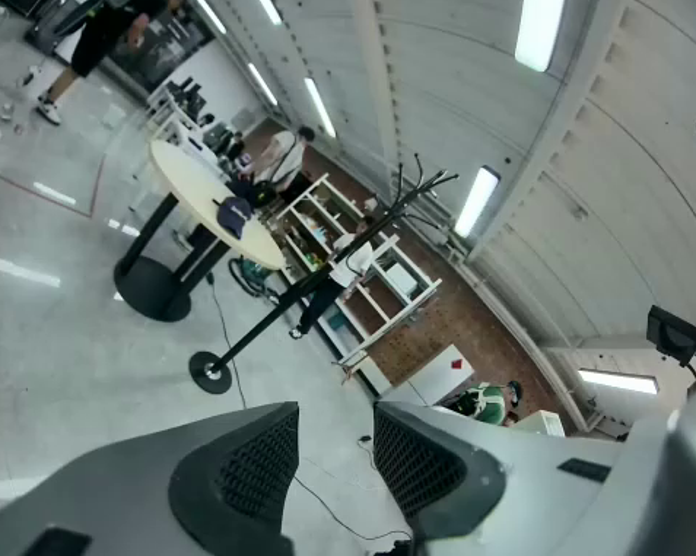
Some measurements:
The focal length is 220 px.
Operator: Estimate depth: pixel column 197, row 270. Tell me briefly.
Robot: The camera is separated from pixel column 197, row 270 by 1.0 metres.
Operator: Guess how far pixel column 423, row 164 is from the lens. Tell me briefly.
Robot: The camera is separated from pixel column 423, row 164 by 3.0 metres.
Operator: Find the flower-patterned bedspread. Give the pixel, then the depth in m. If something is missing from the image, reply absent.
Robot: absent
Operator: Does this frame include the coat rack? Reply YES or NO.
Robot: YES
